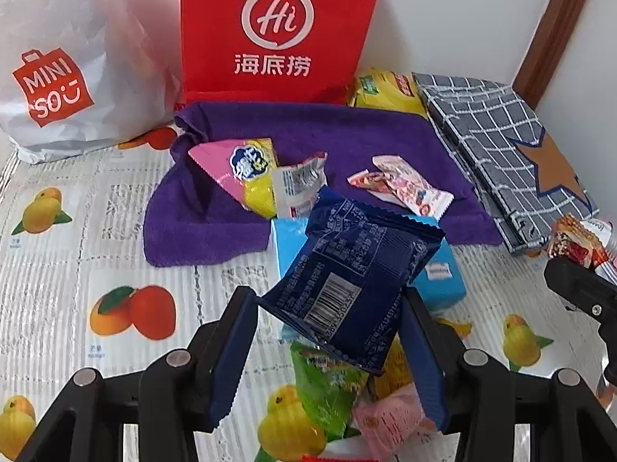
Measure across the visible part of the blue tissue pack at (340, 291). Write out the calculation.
Physical span ~ 5.4 cm
Opposite edges: (316, 344), (379, 208)
Apparent span = sqrt((379 - 316)**2 + (344 - 208)**2) = 150 px
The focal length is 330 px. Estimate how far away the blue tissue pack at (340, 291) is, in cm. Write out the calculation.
Depth = focal length * physical span / apparent span = 330 * 5.4 / 150 = 11.9 cm
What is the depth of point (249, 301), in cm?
10.8
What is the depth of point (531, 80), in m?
0.607
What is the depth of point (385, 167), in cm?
40.1
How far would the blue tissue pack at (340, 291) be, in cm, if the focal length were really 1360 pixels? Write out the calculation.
Depth = focal length * physical span / apparent span = 1360 * 5.4 / 150 = 49.0 cm
